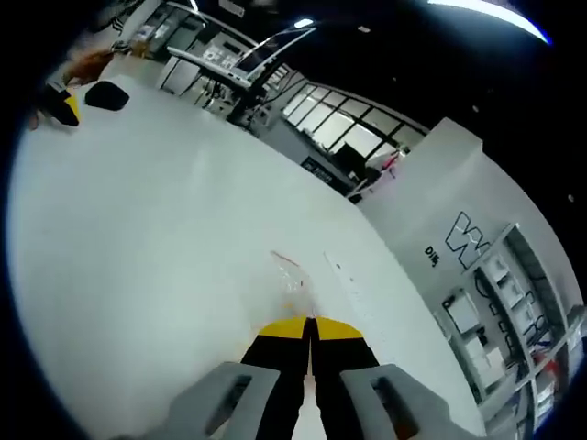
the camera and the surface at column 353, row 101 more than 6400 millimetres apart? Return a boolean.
False
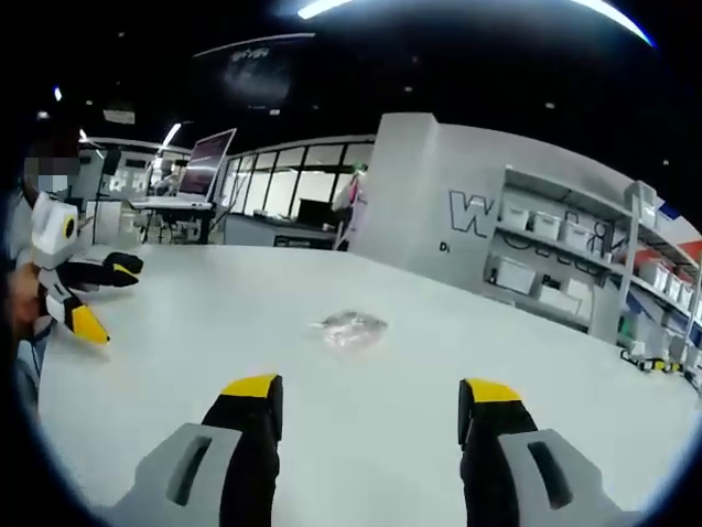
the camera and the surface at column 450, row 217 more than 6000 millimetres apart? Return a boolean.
False
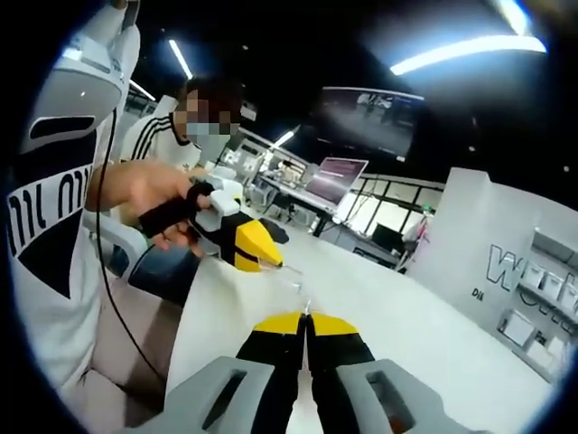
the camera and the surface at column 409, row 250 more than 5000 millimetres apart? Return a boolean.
False
